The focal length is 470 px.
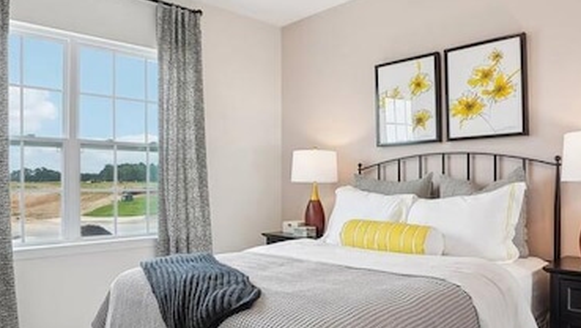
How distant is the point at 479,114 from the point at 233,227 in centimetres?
232

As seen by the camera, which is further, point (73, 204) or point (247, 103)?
point (247, 103)

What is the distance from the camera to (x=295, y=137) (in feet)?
14.9

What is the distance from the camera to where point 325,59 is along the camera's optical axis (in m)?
4.25

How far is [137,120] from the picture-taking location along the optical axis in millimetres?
3785

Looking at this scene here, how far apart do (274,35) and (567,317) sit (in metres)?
3.50

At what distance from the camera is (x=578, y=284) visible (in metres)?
2.23

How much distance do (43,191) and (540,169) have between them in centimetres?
331

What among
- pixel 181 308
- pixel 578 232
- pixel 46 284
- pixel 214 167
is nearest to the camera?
pixel 181 308

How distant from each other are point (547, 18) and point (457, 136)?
2.96ft

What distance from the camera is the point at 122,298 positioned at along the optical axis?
2.20m

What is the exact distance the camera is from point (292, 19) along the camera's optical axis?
179 inches

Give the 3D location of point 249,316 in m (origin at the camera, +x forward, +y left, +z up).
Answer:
(1.62, 0.14, -0.53)

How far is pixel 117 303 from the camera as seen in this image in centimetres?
223

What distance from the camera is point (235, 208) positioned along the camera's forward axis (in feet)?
14.1

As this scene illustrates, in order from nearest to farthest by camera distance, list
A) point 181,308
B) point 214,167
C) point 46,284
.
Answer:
point 181,308 → point 46,284 → point 214,167

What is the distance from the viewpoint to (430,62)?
134 inches

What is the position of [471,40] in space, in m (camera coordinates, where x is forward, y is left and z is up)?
(3.22, -1.25, 0.85)

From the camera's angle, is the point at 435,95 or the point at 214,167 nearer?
the point at 435,95

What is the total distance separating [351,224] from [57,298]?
210 centimetres

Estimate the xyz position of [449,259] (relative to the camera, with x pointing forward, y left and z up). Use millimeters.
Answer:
(2375, -819, -491)

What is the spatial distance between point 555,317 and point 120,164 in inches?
122

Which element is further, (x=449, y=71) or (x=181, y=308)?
(x=449, y=71)
